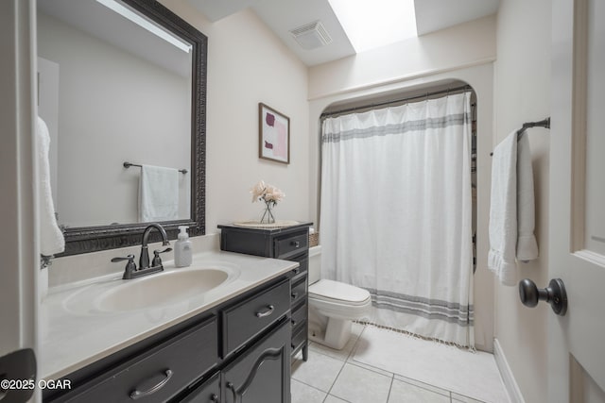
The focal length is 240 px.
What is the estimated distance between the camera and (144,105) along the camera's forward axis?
112cm

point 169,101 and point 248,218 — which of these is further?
point 248,218

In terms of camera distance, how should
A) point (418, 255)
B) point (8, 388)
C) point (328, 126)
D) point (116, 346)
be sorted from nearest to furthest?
1. point (8, 388)
2. point (116, 346)
3. point (418, 255)
4. point (328, 126)

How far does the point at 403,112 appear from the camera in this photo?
2119mm

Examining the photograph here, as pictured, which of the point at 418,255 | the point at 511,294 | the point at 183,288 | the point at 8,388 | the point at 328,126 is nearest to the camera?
the point at 8,388

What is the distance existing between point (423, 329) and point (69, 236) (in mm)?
2353

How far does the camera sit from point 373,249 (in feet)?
7.23

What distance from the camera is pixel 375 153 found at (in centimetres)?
221

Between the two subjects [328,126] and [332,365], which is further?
[328,126]

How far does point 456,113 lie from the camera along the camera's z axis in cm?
190

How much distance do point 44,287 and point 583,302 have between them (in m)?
1.32

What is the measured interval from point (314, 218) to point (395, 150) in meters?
1.01

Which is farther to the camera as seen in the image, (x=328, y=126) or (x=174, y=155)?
(x=328, y=126)

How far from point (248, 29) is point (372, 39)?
112cm

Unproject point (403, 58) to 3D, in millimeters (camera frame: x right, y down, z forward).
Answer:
(856, -1222, 2031)

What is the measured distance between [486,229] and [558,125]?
153 centimetres

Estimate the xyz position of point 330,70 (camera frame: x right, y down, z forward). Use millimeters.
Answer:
(276, -1298, 2359)

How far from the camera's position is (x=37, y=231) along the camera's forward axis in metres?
0.29

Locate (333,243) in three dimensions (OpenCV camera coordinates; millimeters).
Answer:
(305, 413, 2369)

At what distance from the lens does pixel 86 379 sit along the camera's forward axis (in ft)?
1.64

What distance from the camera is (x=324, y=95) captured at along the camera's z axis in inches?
94.0

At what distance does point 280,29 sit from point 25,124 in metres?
2.11

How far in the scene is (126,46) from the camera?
3.44ft
